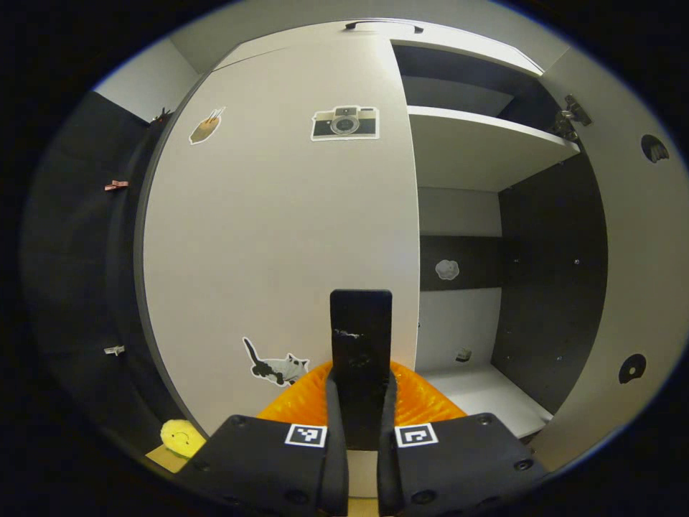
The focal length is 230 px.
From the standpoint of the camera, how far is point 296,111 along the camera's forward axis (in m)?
0.150

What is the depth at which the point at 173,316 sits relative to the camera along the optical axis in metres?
0.165

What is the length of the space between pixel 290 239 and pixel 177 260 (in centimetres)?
11.1

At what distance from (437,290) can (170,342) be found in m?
0.448

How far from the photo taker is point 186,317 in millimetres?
163

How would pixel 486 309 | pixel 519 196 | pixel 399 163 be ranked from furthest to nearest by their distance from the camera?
1. pixel 486 309
2. pixel 519 196
3. pixel 399 163

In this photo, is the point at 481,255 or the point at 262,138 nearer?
the point at 262,138

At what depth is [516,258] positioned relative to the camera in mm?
353

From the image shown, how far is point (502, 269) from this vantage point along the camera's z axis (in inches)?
16.07

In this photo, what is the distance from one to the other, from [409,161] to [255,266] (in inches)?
5.23

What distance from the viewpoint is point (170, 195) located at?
163 millimetres

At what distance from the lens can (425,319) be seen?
434 mm

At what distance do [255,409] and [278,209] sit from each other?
7.94 inches

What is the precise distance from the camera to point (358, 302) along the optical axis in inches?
4.29

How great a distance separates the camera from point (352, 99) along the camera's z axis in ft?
0.474

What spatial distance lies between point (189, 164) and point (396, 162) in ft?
0.598

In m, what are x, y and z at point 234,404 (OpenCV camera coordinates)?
(-0.111, 0.160, 0.162)

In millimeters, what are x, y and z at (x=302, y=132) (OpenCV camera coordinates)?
(-33, -109, 149)

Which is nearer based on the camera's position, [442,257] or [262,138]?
[262,138]

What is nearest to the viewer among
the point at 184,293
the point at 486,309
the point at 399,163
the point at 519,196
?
the point at 399,163

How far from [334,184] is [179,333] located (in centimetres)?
20.1

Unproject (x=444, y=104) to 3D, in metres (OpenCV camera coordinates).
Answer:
(0.191, -0.349, 0.325)

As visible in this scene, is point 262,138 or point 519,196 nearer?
point 262,138
